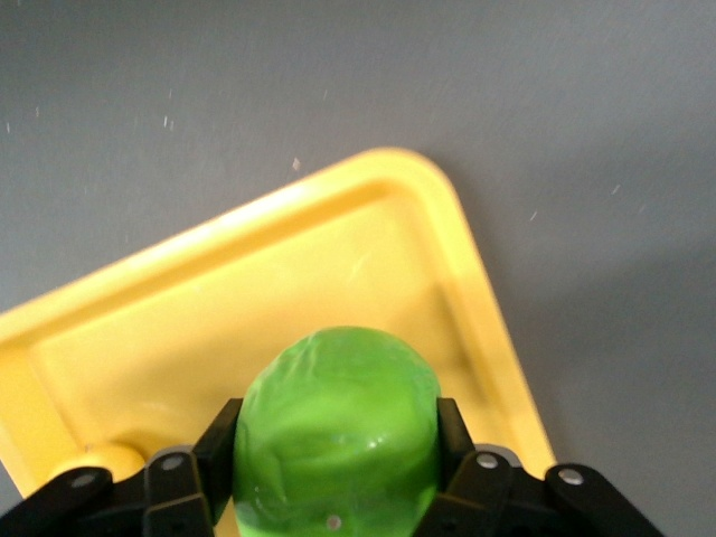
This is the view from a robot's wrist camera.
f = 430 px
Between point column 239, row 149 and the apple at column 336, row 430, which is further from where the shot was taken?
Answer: point column 239, row 149
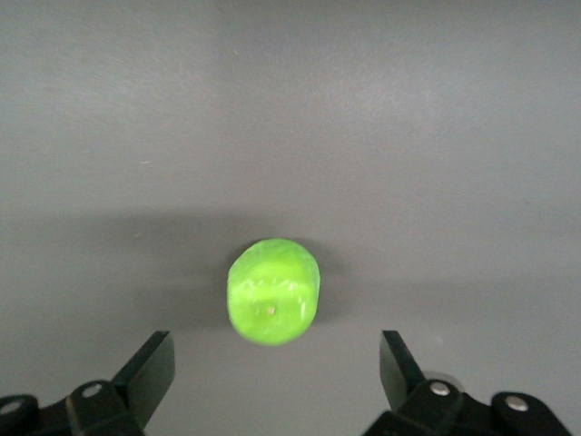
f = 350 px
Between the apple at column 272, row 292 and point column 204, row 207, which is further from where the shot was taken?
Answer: point column 204, row 207
